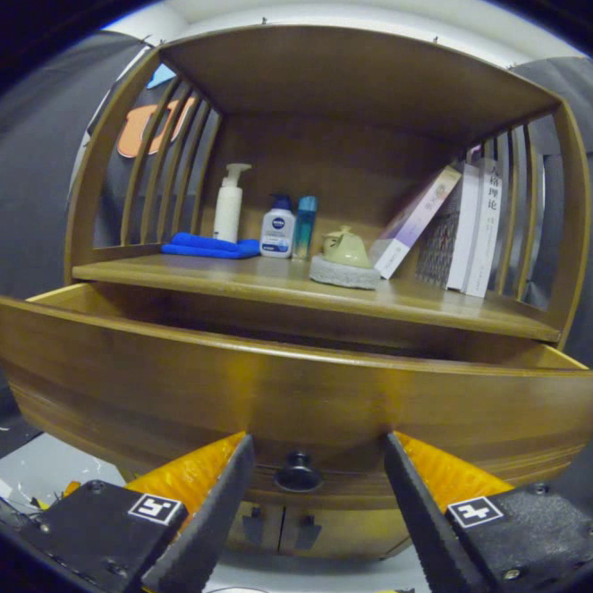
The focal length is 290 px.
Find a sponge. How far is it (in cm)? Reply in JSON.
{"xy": [328, 272], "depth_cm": 27.1}
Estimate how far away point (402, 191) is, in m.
0.518
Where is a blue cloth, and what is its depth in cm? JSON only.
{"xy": [190, 245], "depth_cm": 40.7}
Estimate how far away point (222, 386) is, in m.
0.130
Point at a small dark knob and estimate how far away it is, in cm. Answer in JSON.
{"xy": [297, 478], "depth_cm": 12.7}
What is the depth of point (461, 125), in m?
0.360
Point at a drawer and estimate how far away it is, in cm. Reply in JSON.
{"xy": [149, 370], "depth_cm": 12.7}
